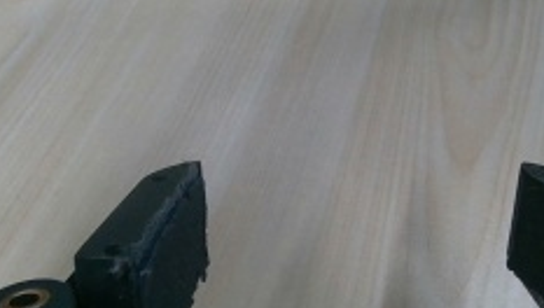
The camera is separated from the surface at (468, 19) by 18.6cm.
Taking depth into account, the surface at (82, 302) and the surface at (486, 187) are 11.9cm apart.
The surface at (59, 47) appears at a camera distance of 19.1cm.
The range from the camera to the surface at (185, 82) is 17.8cm.
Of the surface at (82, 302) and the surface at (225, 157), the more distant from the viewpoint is the surface at (225, 157).
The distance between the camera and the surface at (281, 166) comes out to 15.7cm.
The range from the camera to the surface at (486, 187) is 14.7cm.
